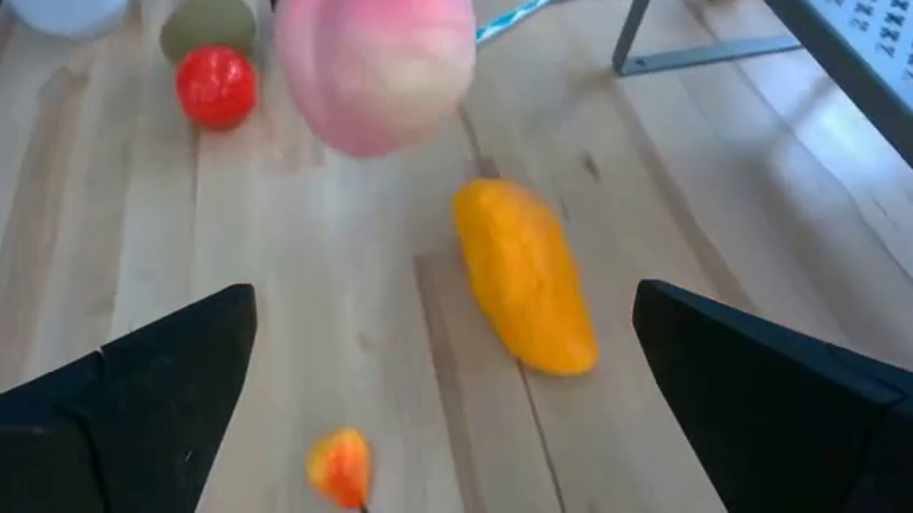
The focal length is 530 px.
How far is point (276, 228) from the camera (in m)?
0.329
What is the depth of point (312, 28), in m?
0.177
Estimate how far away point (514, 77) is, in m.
0.389
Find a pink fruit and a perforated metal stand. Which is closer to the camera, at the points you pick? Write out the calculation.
Pink fruit: at (374, 34), depth ≈ 16.7 cm
Perforated metal stand: at (724, 50), depth ≈ 39.5 cm
Compare the depths: 16.7 < 39.5
Answer: pink fruit
